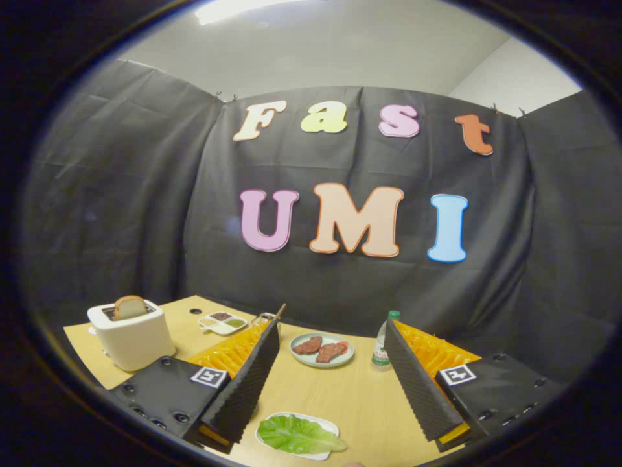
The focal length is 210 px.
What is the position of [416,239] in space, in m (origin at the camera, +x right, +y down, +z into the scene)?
(0.404, 0.022, 0.749)

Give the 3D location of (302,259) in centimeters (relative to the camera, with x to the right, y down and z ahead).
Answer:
(-3.8, 12.3, 89.4)

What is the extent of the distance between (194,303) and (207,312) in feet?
0.37

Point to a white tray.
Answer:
(328, 426)

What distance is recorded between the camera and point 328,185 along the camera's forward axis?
854 mm

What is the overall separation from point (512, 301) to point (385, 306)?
0.64 meters

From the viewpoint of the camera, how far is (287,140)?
0.93m

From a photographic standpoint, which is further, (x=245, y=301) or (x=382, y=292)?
(x=245, y=301)

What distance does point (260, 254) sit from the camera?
0.96 m

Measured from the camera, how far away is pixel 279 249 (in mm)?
927

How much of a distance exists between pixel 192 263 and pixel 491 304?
1.50 meters

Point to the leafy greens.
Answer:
[300,435]

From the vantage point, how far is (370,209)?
80.1 centimetres

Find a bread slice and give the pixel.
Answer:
(129,306)

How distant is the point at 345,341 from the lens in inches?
25.11

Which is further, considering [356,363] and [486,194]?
[486,194]

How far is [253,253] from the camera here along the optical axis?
0.97 meters

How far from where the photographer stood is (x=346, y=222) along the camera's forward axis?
2.724ft

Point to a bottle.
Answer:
(382,342)

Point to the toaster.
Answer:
(133,336)

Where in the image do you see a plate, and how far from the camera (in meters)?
[321,360], 0.530 meters

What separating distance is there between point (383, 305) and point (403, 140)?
802 mm
